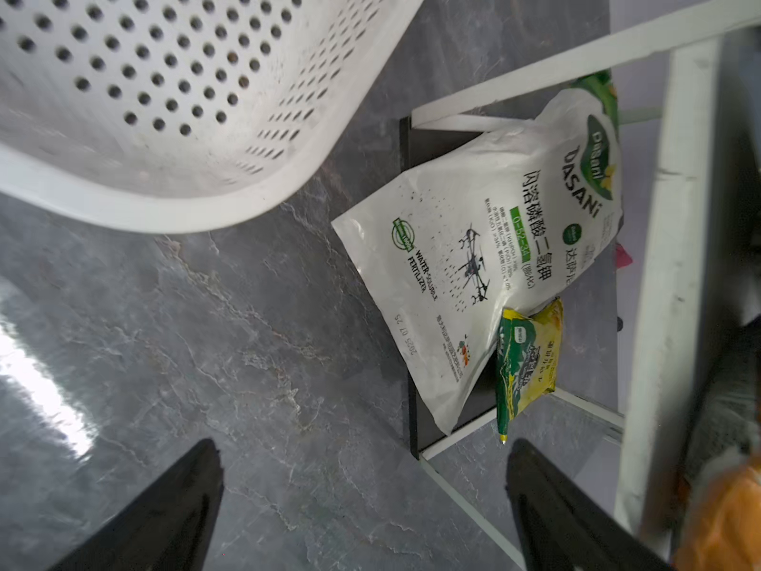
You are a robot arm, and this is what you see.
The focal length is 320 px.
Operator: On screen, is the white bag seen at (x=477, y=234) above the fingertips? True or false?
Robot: True.
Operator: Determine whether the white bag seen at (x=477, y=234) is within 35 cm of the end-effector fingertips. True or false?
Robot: True.
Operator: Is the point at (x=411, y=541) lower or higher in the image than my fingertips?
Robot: Lower.
